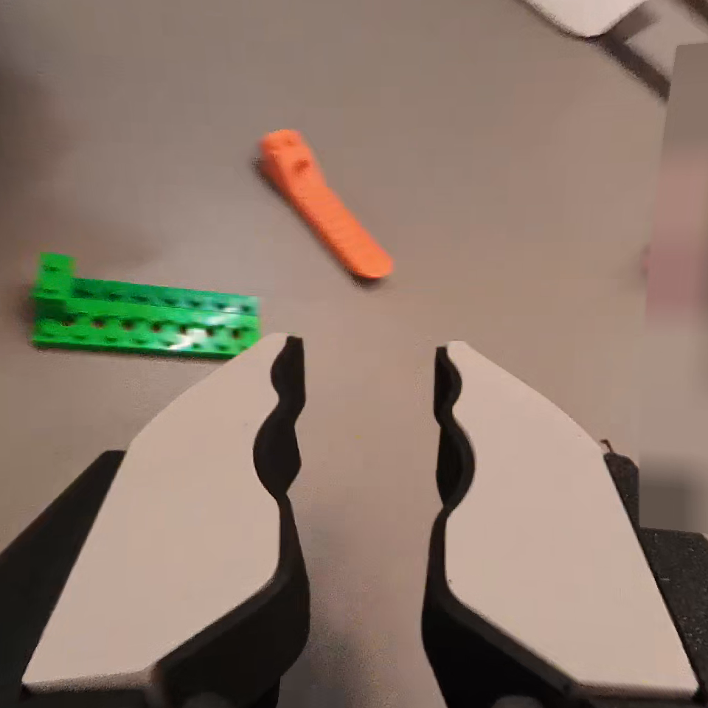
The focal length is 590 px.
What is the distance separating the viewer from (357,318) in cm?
21.8

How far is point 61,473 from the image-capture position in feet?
0.507

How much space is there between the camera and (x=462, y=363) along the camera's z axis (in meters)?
0.115

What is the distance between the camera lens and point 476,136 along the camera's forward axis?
12.31 inches

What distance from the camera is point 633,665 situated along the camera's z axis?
0.061 meters

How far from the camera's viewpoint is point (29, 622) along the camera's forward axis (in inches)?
2.62

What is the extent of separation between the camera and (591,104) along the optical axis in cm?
37.9

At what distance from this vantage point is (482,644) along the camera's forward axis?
6.5cm
